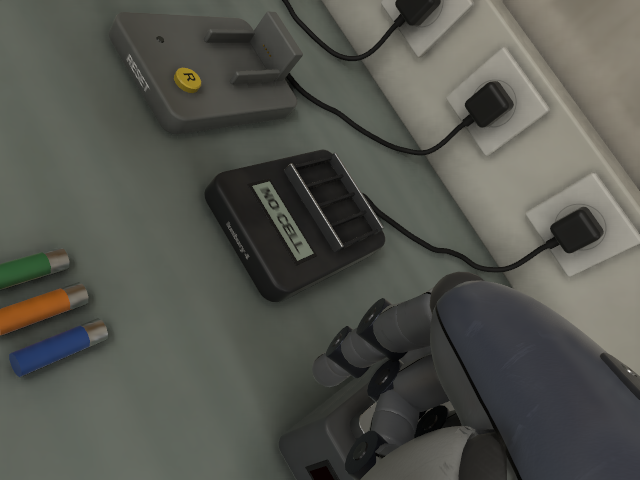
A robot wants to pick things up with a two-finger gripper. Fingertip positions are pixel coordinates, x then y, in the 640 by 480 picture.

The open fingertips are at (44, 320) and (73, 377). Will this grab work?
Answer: Yes

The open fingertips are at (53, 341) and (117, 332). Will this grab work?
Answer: No

